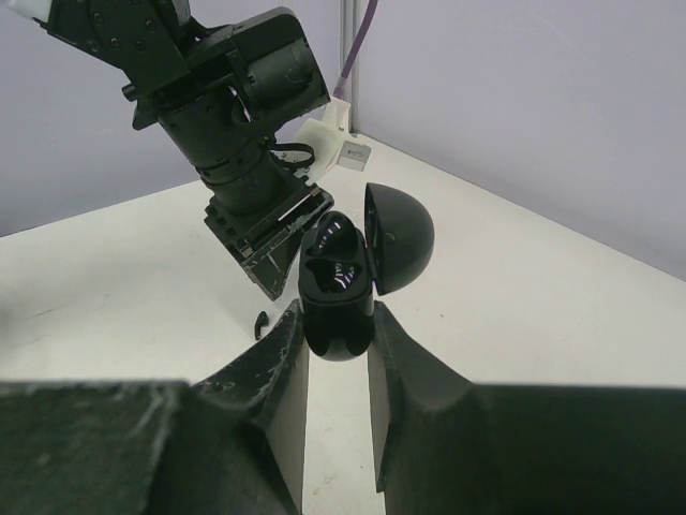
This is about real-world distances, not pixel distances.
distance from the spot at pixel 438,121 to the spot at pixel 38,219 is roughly 705 millimetres
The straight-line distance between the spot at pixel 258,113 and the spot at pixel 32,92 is 519 millimetres.
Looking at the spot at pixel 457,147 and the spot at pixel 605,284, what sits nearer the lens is the spot at pixel 605,284.
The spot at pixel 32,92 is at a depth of 593 millimetres.
